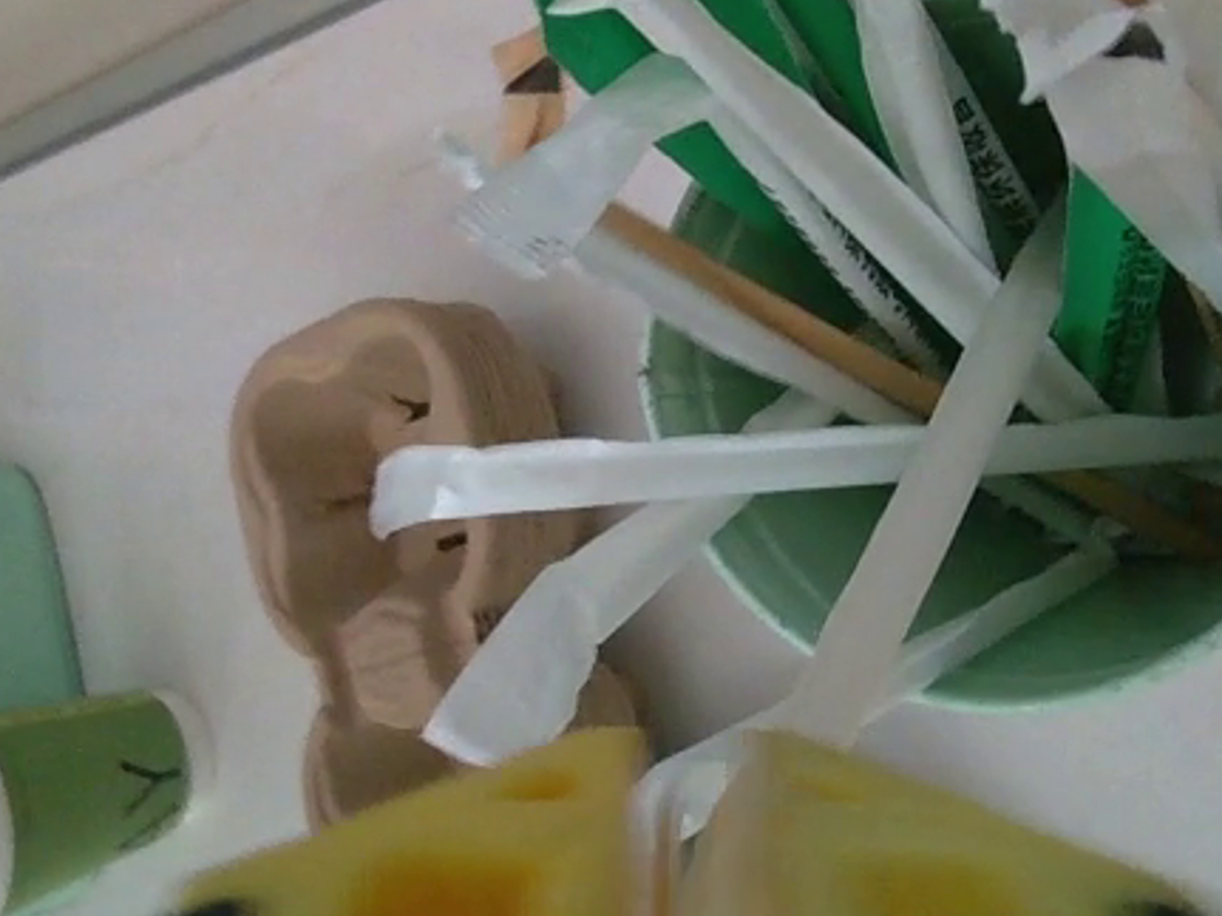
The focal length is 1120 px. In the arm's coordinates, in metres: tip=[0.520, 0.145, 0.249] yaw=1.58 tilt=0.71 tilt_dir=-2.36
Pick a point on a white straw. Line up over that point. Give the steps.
White straw: pixel (942, 472)
Going straight down, the gripper lands at: (1006, 609)
Gap right in the image ≈ 0.002 m
Gap up in the image ≈ 0.023 m
Image right, in the arm's axes = (cos(yaw), sin(yaw)) = (cos(1.58), sin(1.58)) = (-0.009, 1.000)
Image up, in the arm's axes = (-sin(yaw), cos(yaw)) = (-1.000, -0.009)
Move = gap right · image right + gap up · image up = 0.002 · (-0.009, 1.000) + 0.023 · (-1.000, -0.009) = (-0.023, 0.002) m
Target = tip + move = (0.520, 0.145) + (-0.023, 0.002) = (0.497, 0.147) m
Length of the move = √((-0.023)² + 0.002²) = 0.023 m
Lined up before the move (within 0.02 m)? 0.023 ≥ 0.02, so no
